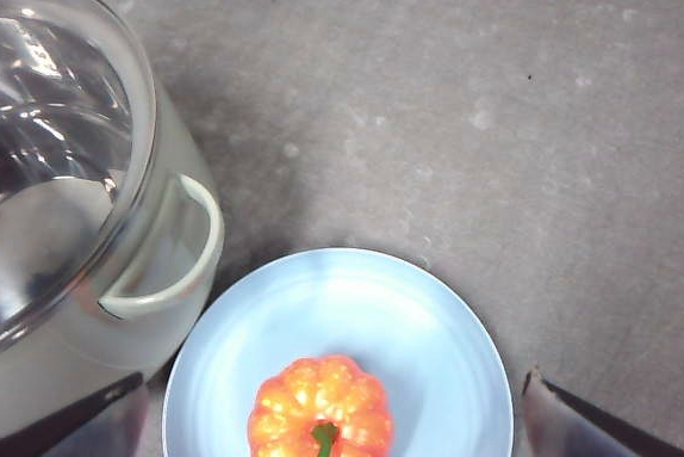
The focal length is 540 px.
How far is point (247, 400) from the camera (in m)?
0.336
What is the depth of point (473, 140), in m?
0.403
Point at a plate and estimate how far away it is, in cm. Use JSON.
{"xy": [423, 334], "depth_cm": 34.4}
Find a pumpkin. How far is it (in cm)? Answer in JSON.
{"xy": [318, 430], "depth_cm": 27.1}
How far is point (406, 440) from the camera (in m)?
0.323
